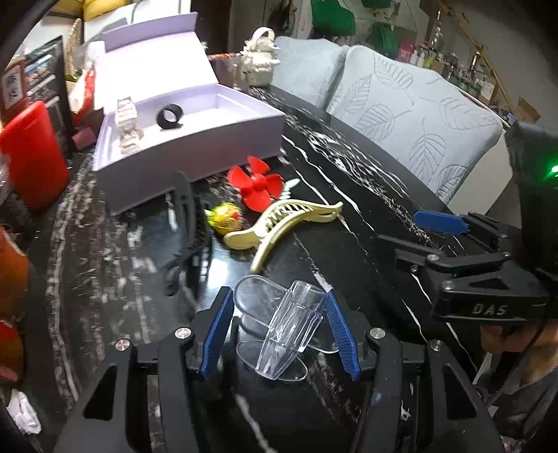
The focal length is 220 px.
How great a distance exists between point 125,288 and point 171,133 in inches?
10.26

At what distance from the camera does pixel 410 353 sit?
6.4 cm

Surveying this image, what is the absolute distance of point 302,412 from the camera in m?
0.100

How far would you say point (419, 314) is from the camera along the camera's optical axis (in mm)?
149

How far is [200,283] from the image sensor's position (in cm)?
15.0

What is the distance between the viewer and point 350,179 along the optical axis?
0.255 meters

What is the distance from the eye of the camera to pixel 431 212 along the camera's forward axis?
170 mm

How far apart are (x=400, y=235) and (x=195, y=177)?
23.1cm

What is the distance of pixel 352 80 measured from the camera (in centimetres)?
43.4

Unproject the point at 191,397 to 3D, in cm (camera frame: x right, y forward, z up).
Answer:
(-2.5, 4.6, -4.8)

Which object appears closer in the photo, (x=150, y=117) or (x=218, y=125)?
(x=218, y=125)

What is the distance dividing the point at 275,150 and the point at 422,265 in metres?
0.221

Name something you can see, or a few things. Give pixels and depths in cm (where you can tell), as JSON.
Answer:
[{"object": "red canister", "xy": [33, 153]}, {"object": "small yellow toy", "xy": [227, 218], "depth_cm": 16.1}, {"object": "red propeller", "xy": [256, 183], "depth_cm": 18.4}, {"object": "black headband", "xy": [188, 223], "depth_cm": 15.7}, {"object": "open lilac box", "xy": [195, 139], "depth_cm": 18.6}, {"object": "black ring", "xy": [169, 117]}]

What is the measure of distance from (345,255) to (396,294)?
59 millimetres

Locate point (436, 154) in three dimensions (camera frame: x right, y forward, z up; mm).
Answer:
(348, 350, 179)

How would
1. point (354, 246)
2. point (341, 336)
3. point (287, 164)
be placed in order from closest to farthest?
1. point (341, 336)
2. point (354, 246)
3. point (287, 164)

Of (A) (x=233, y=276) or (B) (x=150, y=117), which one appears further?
(B) (x=150, y=117)

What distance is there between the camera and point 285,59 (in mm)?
707
